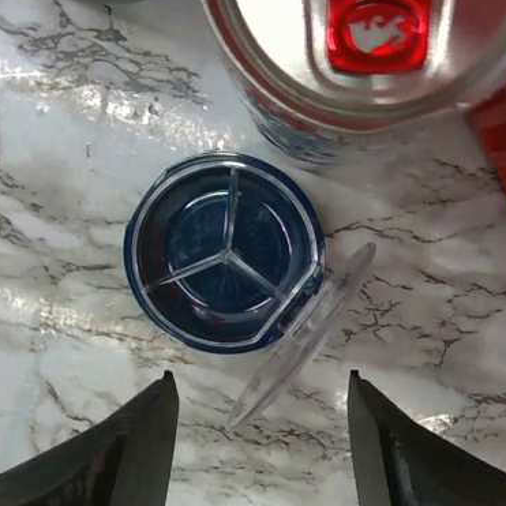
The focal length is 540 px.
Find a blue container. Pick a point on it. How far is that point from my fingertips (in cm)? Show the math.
Where the fingertips would meet: pixel (261, 394), depth ≈ 14.9 cm
Blue container: pixel (222, 237), depth ≈ 20.6 cm
Forward = object depth − fingertip depth = 20.6 − 14.9 = 5.7 cm
Right of the fingertips ≈ -1.7 cm
Down from the fingertips ≈ -5.2 cm
Distance = √(forward² + right² + down²) = √(5.7² + (-1.7)² + (-5.2)²) = 7.9 cm
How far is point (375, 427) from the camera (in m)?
0.11
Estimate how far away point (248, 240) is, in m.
0.21
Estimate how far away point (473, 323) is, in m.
0.22
